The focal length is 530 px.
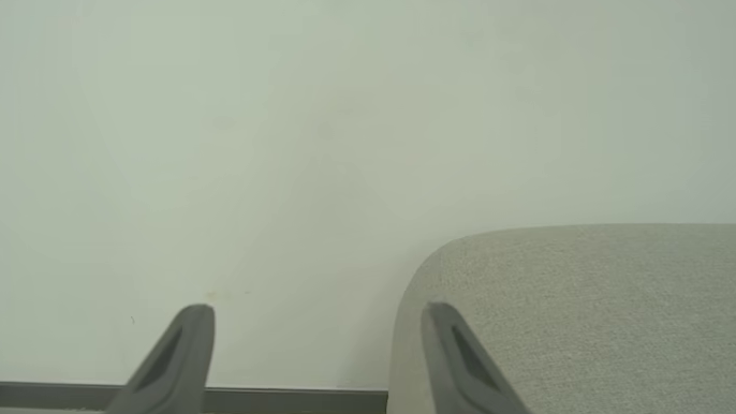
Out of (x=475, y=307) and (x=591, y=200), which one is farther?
(x=591, y=200)

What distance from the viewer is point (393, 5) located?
54.0 centimetres

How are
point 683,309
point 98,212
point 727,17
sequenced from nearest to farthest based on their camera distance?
point 683,309
point 727,17
point 98,212

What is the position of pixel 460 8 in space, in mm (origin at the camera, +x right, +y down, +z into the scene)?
(87, -184, 538)

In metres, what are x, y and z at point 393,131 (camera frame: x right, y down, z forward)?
(0.027, -0.079, 0.583)

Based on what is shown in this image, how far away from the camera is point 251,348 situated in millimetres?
698

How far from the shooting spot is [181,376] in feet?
0.279

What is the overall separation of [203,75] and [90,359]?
449mm

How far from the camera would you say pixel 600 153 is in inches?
22.88

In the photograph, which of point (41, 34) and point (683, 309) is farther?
point (41, 34)

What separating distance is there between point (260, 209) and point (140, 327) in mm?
257

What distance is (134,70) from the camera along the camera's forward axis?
57.0 centimetres

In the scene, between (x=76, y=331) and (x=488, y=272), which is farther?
(x=76, y=331)

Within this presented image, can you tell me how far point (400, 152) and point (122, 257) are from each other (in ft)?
1.227

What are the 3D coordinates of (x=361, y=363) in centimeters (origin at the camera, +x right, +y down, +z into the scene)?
(-0.8, 21.4, 70.1)

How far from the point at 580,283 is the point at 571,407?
0.445ft

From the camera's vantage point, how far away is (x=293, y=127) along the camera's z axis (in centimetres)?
58.6

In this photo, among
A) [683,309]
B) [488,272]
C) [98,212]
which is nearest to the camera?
[683,309]

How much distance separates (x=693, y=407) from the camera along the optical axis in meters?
0.279

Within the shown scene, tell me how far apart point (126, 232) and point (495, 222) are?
1.464ft

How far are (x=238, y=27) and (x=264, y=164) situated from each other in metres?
0.139

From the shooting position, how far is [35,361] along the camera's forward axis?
72.1 centimetres

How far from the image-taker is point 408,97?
569mm
